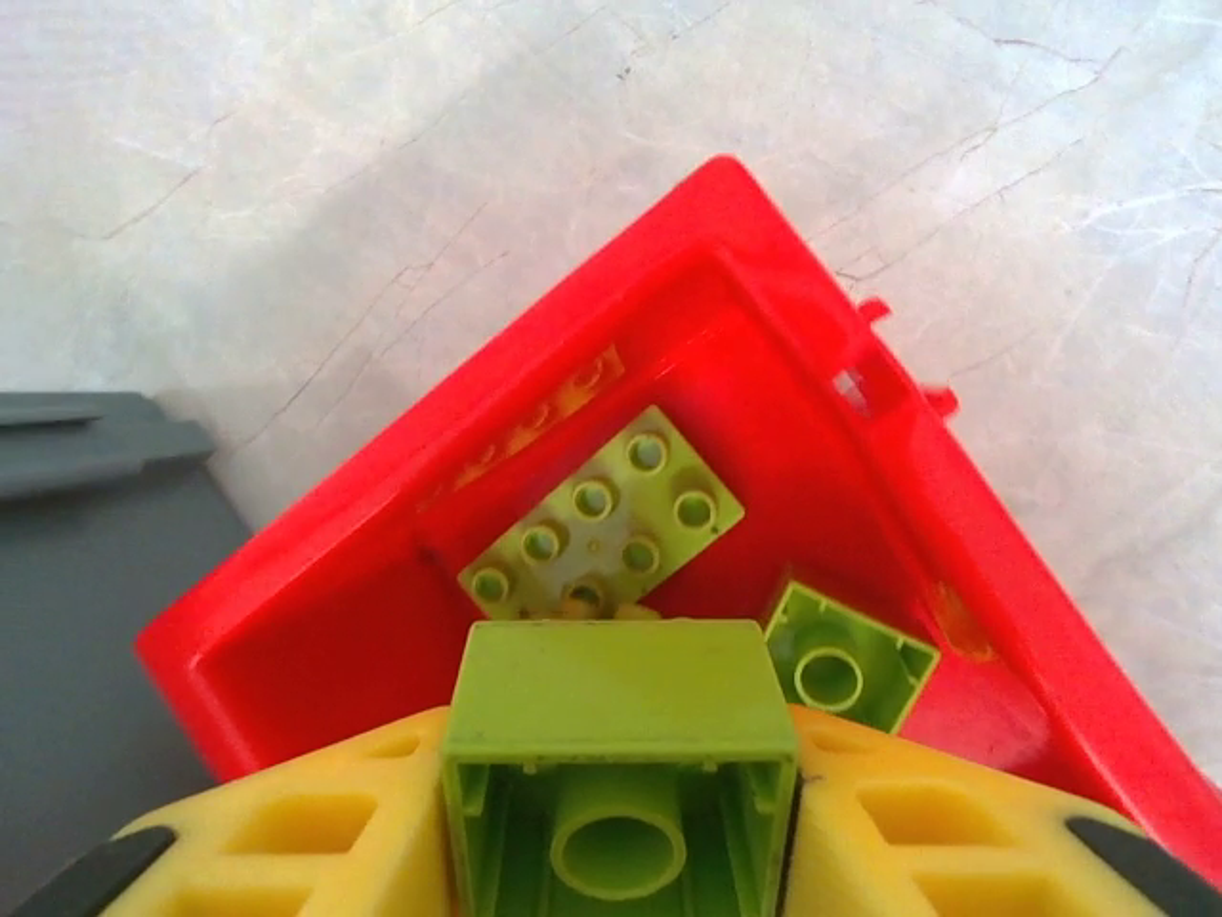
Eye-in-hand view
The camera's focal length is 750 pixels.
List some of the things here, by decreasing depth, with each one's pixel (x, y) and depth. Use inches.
dark gray plastic bin: [111, 509], 6.4 in
red plastic bin: [346, 616], 5.9 in

